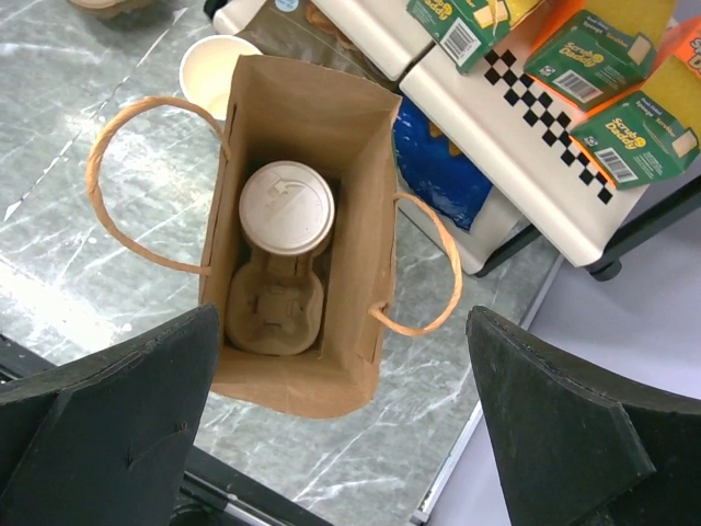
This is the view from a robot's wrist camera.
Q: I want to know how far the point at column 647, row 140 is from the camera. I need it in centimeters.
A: Maybe 32.2 cm.
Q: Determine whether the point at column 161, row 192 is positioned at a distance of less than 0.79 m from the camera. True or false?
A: true
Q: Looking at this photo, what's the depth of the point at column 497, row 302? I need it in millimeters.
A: Approximately 604 mm.
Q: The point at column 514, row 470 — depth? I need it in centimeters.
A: I'd estimate 10.4 cm.
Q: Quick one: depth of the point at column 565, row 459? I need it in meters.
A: It's about 0.078 m away.
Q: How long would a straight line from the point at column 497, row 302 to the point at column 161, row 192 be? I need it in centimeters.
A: Around 46.1 cm, point to point.
